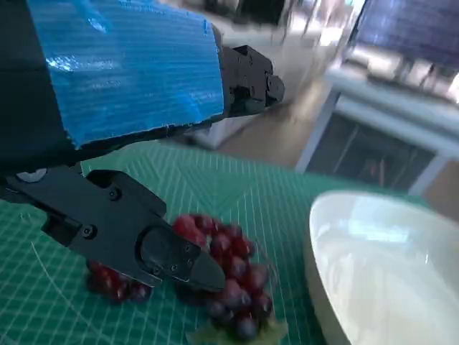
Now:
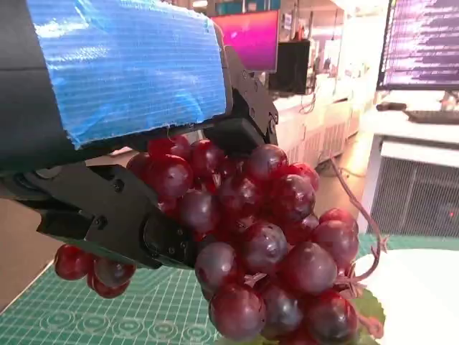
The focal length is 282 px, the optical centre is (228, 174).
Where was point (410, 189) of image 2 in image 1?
[348, 144]
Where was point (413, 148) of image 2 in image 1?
[362, 107]
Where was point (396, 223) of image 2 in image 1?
[328, 171]
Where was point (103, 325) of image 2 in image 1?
hidden
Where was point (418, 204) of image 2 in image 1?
[350, 158]
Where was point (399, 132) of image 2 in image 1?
[355, 90]
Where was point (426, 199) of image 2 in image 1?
[358, 155]
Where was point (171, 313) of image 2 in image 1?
hidden
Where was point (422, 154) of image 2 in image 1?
[367, 114]
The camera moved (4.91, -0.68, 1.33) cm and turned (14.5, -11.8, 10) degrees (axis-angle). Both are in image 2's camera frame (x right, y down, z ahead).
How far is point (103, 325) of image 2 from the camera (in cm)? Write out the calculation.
In image 1: hidden, so can't triangulate
Depth by eye ≈ 24.8 cm
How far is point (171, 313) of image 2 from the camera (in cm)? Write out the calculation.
In image 1: hidden, so can't triangulate
Depth by eye ≈ 26.3 cm
